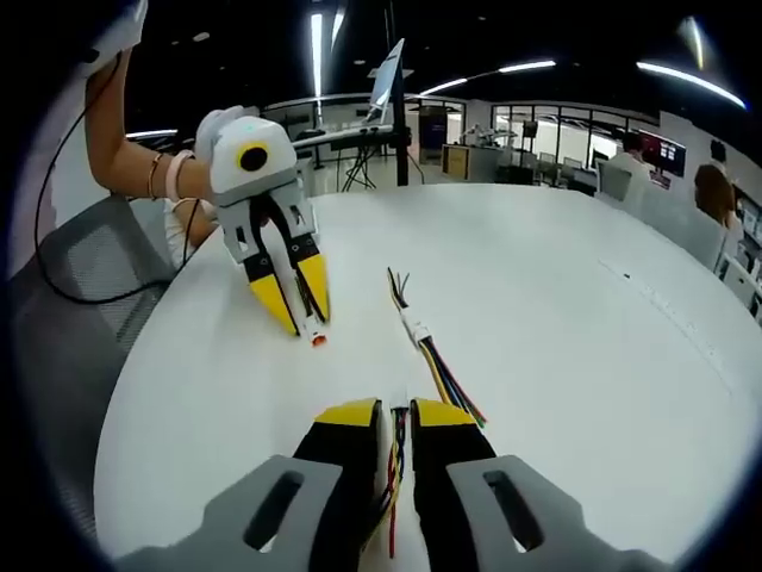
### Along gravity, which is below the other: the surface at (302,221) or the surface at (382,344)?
It's the surface at (382,344).

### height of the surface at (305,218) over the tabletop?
It's 6.4cm up.

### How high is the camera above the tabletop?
It's 12.5cm up.

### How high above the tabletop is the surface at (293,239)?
Its height is 5.4cm.

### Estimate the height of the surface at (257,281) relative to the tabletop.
Its height is 3.9cm.

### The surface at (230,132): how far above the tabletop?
It's 15.1cm up.

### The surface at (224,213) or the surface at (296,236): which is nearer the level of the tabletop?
The surface at (296,236) is lower.

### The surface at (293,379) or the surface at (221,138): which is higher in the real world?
The surface at (221,138) is higher.

